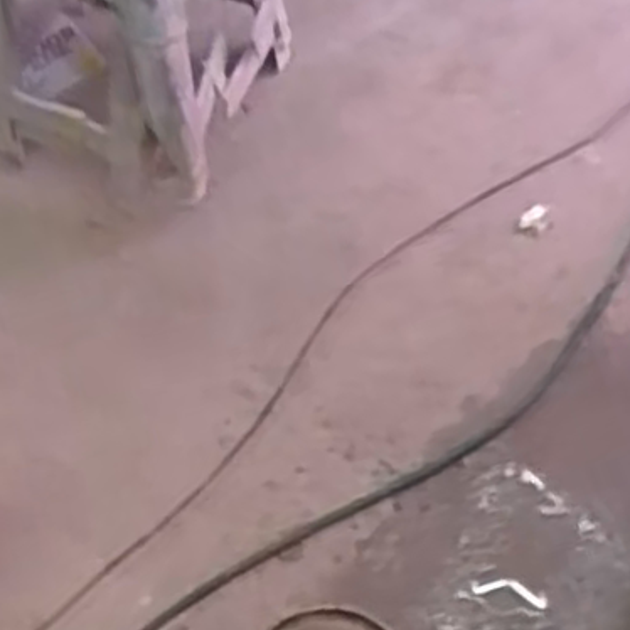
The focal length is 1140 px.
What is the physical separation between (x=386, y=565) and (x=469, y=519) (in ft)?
0.413

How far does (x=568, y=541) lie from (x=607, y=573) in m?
0.062

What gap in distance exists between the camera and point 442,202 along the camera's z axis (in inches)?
69.75

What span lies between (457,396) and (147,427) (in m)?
0.445

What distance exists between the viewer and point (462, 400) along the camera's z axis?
1.629 meters

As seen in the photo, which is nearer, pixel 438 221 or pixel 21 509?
pixel 21 509

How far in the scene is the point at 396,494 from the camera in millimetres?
1555

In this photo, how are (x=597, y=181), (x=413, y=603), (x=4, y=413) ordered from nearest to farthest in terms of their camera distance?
(x=413, y=603) → (x=4, y=413) → (x=597, y=181)

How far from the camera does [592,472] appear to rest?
160.3 cm

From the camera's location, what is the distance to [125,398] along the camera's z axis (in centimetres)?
163.4

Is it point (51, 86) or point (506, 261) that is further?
point (51, 86)

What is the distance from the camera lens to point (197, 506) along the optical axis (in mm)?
1553

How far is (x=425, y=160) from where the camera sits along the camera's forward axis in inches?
70.16

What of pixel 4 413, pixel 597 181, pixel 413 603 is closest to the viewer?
pixel 413 603

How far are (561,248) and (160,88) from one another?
0.643 metres

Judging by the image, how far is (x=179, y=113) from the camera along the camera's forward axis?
1.597 metres

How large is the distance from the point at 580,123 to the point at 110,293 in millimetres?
786

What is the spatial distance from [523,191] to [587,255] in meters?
0.142

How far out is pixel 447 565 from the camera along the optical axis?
1.455 m

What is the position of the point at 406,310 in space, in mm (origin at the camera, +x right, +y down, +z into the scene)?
(133, -6, 1678)

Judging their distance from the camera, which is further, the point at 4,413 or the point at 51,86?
the point at 51,86

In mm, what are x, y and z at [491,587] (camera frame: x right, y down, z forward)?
(225, 350, 1476)

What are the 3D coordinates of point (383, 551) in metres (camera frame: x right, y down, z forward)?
(0.089, 0.313, 1.509)
